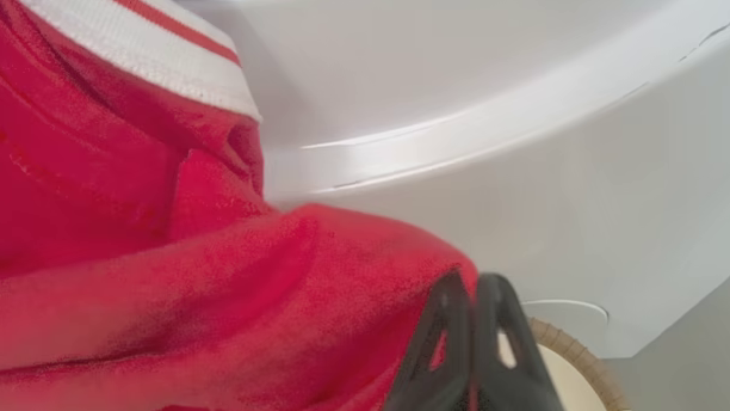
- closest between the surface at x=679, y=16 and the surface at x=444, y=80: the surface at x=679, y=16
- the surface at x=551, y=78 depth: 211 millimetres
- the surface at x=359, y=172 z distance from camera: 246 millimetres
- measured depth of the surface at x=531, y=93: 218 millimetres
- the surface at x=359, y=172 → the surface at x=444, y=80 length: 52 millimetres
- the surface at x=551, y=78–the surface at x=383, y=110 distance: 68 millimetres
